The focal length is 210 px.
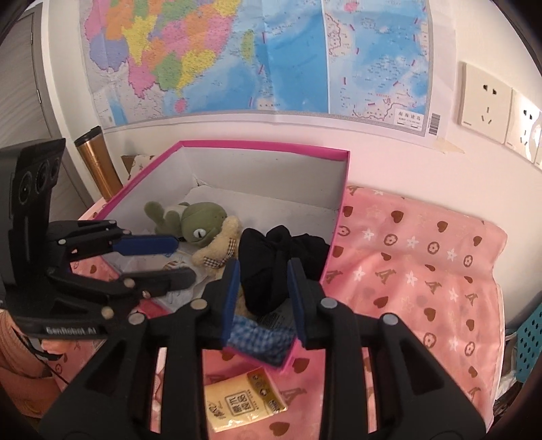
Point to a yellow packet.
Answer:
[244, 399]

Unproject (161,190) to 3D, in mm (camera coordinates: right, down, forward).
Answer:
(-178, -38, 332)

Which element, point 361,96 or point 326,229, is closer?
point 361,96

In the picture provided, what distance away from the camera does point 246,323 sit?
13.9 centimetres

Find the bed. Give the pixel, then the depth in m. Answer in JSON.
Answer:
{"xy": [423, 257], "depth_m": 0.236}

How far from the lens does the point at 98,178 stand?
40.6 cm

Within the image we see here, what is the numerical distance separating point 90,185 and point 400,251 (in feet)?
5.533

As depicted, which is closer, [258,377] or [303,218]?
[258,377]

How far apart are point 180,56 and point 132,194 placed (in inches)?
9.80

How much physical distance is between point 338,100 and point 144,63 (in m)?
0.393

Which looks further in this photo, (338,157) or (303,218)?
(303,218)

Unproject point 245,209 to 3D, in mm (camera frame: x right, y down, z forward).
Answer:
(-28, -5, 342)

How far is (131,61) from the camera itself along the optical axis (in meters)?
0.308

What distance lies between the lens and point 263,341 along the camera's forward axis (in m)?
0.130

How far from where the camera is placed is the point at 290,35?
0.186 meters

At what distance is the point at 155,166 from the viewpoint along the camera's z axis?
30.9cm

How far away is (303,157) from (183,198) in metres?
0.244

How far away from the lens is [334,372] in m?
0.045

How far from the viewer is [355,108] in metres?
0.218
